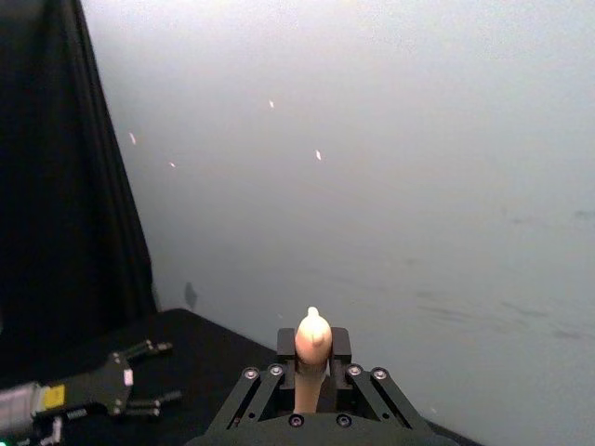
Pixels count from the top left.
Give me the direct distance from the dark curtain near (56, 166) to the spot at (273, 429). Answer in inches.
41.1 inches
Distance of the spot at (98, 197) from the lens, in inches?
38.7 inches
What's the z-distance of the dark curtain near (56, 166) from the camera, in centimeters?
92.5 centimeters
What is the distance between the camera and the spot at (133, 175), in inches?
38.7 inches
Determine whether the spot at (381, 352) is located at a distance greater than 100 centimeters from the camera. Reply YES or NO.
NO
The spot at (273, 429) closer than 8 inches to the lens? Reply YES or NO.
YES
